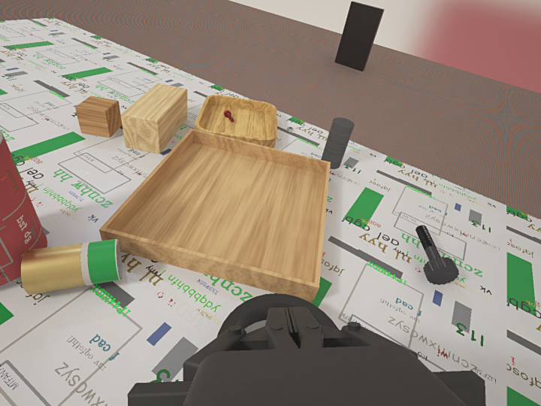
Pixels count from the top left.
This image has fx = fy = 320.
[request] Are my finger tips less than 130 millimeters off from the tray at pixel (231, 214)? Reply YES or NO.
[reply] NO.
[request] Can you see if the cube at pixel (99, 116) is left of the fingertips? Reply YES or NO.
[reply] YES.
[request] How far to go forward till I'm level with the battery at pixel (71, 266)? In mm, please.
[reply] 86 millimeters.
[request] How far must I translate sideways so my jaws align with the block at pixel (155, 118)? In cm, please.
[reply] 14.2 centimeters to the left.
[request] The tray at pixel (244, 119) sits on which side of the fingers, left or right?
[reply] Left.
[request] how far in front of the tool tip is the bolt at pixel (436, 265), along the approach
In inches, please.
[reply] 5.8 inches.
